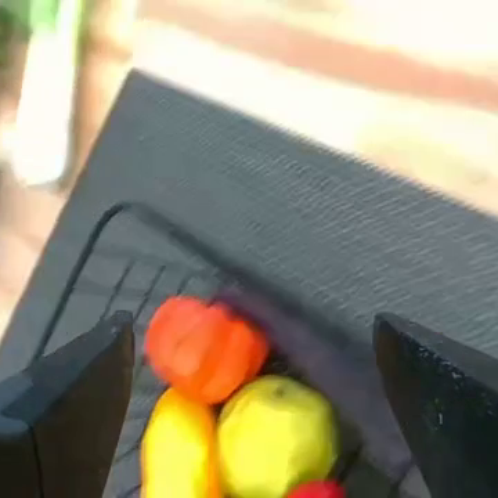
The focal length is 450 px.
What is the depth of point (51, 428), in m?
0.062
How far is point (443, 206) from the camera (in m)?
0.283
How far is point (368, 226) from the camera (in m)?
0.303
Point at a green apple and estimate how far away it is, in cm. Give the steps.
Pixel: (278, 435)
Edges: (219, 437), (336, 437)
Size in pixels = 336 - 219 = 117 px
True size ≈ 6.7 cm
Distance = focal length × true size / size in pixels = 450 × 6.7 / 117 = 25.8 cm
